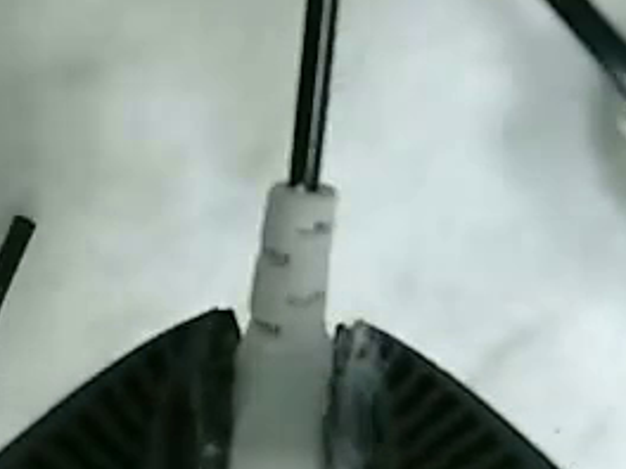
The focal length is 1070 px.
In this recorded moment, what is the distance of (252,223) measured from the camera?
0.170 metres

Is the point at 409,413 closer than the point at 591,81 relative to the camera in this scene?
Yes

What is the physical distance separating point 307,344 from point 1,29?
0.235 ft

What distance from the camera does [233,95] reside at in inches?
6.48

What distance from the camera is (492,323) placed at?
7.02 inches

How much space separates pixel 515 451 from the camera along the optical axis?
0.346ft

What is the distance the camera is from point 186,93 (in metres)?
0.164

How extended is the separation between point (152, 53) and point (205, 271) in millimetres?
35

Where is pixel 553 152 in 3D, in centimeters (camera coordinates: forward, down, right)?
(17.2, -1.3, 3.9)

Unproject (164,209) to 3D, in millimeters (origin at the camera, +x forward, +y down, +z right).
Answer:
(168, -4, -23)

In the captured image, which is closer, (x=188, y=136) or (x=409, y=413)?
(x=409, y=413)

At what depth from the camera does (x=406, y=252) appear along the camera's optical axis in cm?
17.4

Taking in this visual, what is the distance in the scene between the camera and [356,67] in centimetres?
16.5

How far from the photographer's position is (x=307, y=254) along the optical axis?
12.3 cm

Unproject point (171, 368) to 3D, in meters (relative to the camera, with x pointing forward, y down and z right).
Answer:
(0.120, 0.015, -0.016)

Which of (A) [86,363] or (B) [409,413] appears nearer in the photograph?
(B) [409,413]

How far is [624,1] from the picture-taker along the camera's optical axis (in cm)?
16.8

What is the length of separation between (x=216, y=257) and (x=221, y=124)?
2.1cm

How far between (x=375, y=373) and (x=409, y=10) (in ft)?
0.217

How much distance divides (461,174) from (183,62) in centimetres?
4.7
